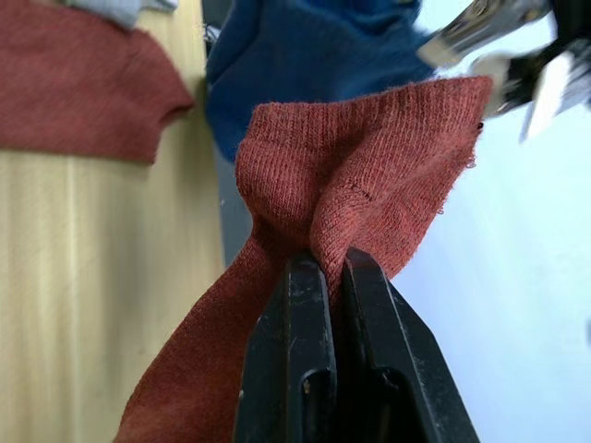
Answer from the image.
deeper of the point at (286,235) and the point at (187,140) ... The point at (187,140).
dist the point at (212,364) to the point at (187,140) ... 21.3 centimetres.
which farther the point at (423,57) or the point at (212,364) ... The point at (423,57).
the point at (498,17) to the point at (286,235) dist ... 11.7 centimetres.
